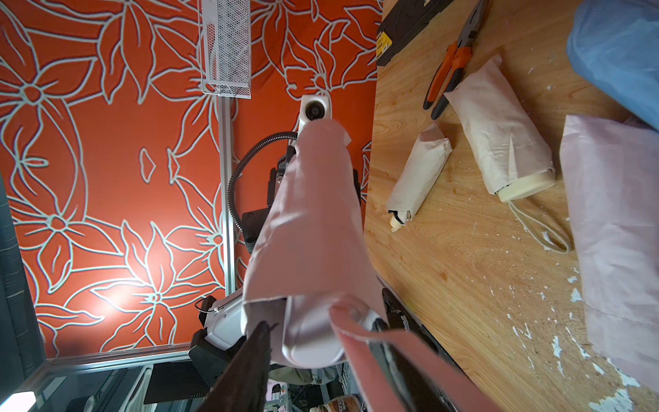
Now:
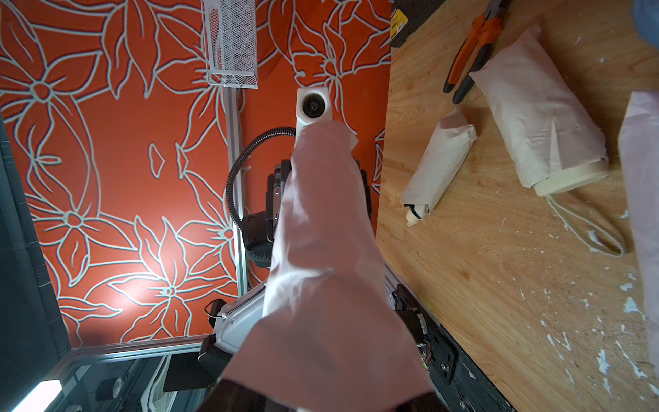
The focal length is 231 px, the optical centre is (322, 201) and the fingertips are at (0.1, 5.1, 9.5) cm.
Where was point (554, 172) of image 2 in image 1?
[512, 181]
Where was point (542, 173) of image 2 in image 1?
[503, 182]
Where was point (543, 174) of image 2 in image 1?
[503, 182]
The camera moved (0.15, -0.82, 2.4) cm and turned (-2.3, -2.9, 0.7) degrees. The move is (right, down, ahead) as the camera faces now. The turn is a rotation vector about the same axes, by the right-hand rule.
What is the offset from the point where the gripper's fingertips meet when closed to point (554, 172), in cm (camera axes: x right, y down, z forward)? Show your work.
In image 1: (512, 181)
Lens distortion: small
With the camera's turn undone = (512, 181) rotated by (2.3, 2.9, -0.7) degrees = (533, 168)
Disparity in x = 533 − 554 = -21 px
Pixels from centre = 533 − 322 = 211 px
Depth = (focal length × move right − pixels from centre × move ahead) ÷ disparity = (231 × 0.15 − 211 × 2.4) ÷ (-21) = (34.65 − 506.4) ÷ (-21) = -471.75 ÷ (-21) = 22.5 cm
Right of the camera ≈ 22.7 cm
Down from the camera ≈ -2.5 cm
Offset = (right, down, depth) − fingertips = (22.7, -2.5, 22.5) − (0.1, 5.1, 9.5) = (22.6, -7.6, 13.0) cm
Is that point where the fingertips would close? no
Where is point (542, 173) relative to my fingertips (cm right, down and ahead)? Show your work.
In image 1: (503, 182)
Lens distortion: small
With the camera's turn undone = (503, 182) rotated by (2.3, 2.9, -0.7) degrees = (523, 169)
Disparity in x = 523 − 542 = -19 px
Pixels from centre = 523 − 322 = 201 px
Depth = (focal length × move right − pixels from centre × move ahead) ÷ disparity = (231 × 0.15 − 201 × 2.4) ÷ (-19) = (34.65 − 482.4) ÷ (-19) = -447.75 ÷ (-19) = 23.6 cm
Right of the camera ≈ 22.6 cm
Down from the camera ≈ -2.6 cm
Offset = (right, down, depth) − fingertips = (22.6, -2.6, 23.6) − (0.1, 5.1, 9.5) = (22.5, -7.7, 14.1) cm
Is that point where the fingertips would close? no
